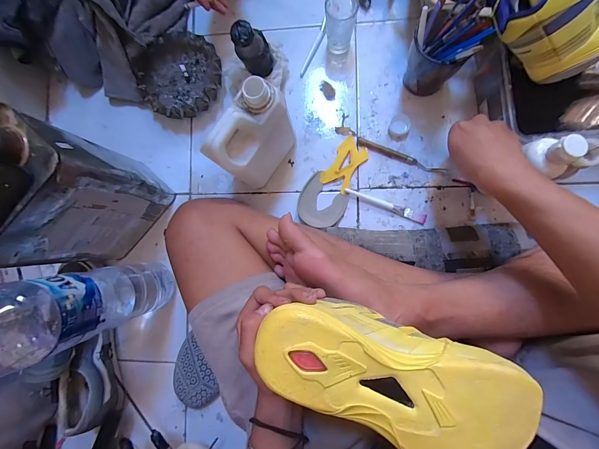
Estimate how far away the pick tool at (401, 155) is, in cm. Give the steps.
Opposite edges: (356, 140), (444, 173)
Real size across the view ≈ 15.7 cm
Apparent size = √((444 - 356)² + (173 - 140)²) = 94 px
Focal length ≈ 290 px
Depth = focal length · real size / apparent size = 290 · 15.7 / 94 = 48.4 cm
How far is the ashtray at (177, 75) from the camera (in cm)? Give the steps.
Opposite edges: (133, 67), (222, 67)
Real size across the view ≈ 15.8 cm
Apparent size = 222 - 133 = 89 px
Depth = focal length · real size / apparent size = 290 · 15.8 / 89 = 51.5 cm
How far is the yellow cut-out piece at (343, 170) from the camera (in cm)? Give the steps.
Opposite edges: (353, 137), (321, 183)
Real size across the view ≈ 9.6 cm
Apparent size = √((353 - 321)² + (183 - 137)²) = 56 px
Depth = focal length · real size / apparent size = 290 · 9.6 / 56 = 49.7 cm
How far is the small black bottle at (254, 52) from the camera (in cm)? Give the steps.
Opposite edges: (237, 20), (267, 76)
Real size across the view ≈ 10.0 cm
Apparent size = √((267 - 237)² + (76 - 20)²) = 64 px
Depth = focal length · real size / apparent size = 290 · 10.0 / 64 = 45.3 cm
